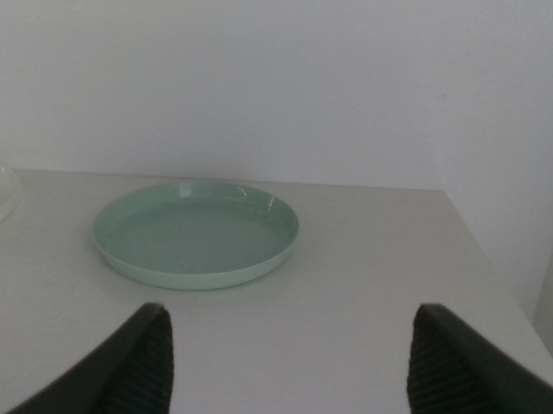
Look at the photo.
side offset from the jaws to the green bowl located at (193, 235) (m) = 0.07 to the left
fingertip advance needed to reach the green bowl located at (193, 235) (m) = 0.38
